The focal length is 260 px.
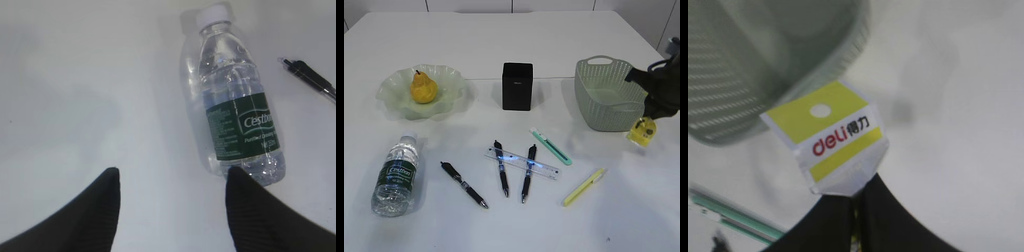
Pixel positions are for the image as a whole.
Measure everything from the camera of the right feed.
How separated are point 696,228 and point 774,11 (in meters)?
0.247

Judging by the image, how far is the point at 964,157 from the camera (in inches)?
8.60

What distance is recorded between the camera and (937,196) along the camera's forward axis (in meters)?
0.227

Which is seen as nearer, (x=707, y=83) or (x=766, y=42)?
(x=707, y=83)

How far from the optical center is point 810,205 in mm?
253

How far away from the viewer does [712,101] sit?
202mm

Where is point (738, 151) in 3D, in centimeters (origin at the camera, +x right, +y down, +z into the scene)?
(-12.0, 3.5, 26.3)

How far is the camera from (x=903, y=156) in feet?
0.751

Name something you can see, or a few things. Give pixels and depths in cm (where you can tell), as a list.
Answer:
- waste paper (827,137)
- green basket (746,69): 24.9 cm

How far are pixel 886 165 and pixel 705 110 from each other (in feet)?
0.499

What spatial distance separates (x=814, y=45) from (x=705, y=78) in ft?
0.309

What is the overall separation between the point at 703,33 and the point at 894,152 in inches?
8.24

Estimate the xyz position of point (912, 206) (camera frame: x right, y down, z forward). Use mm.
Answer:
(50, 80, 232)

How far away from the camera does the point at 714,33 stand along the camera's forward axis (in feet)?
0.819

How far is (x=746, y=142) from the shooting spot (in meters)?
0.260

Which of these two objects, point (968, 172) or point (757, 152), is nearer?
point (968, 172)

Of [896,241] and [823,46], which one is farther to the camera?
[823,46]

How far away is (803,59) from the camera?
9.32 inches
